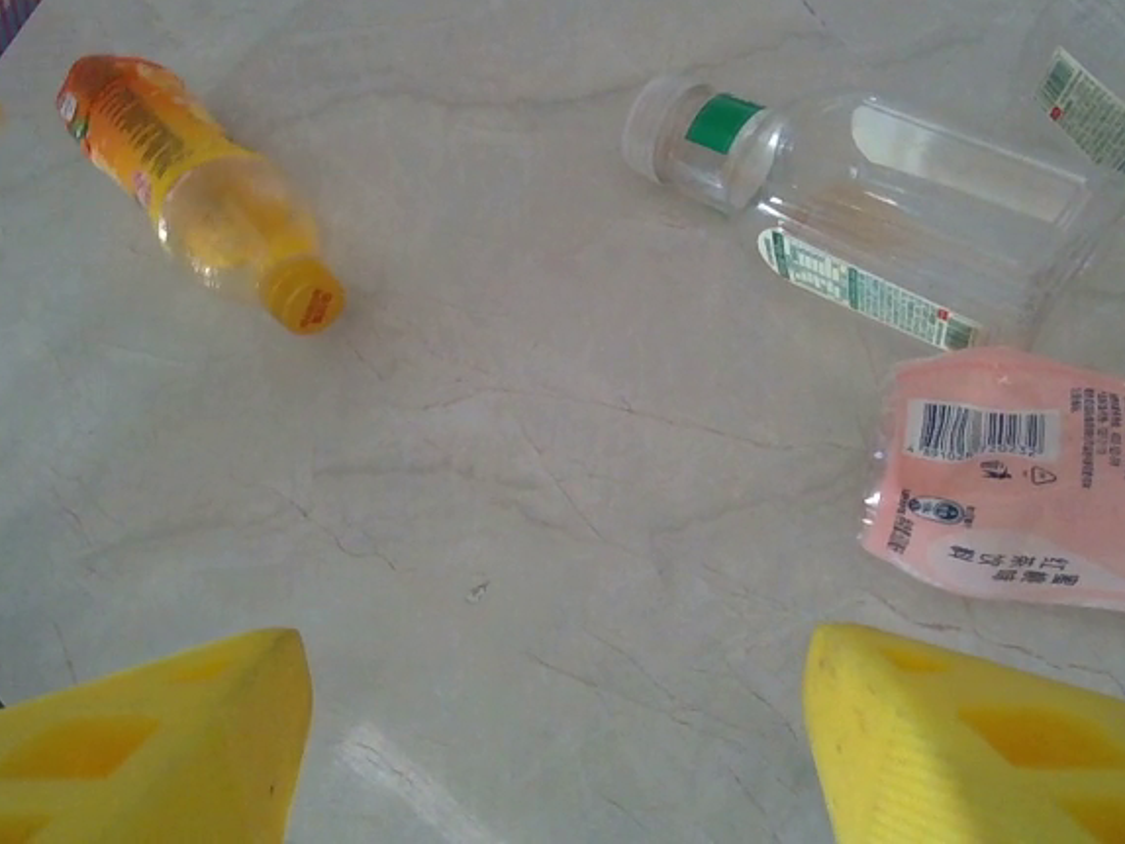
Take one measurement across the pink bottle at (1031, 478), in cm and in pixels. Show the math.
Actual span ≈ 6.5 cm
Edge pixels: (1016, 597), (1047, 359)
Span in pixels = √((1047 - 1016)² + (597 - 359)²) = 240 px
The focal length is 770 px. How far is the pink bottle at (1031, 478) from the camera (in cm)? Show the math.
Distance from the camera = focal length × actual span / span in pixels = 770 × 6.5 / 240 = 20.9 cm
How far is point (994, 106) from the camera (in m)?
0.29
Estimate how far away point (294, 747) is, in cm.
8.9
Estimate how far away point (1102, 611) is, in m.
0.23
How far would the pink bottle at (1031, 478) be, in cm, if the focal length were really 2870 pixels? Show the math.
Distance from the camera = focal length × actual span / span in pixels = 2870 × 6.5 / 240 = 77.7 cm
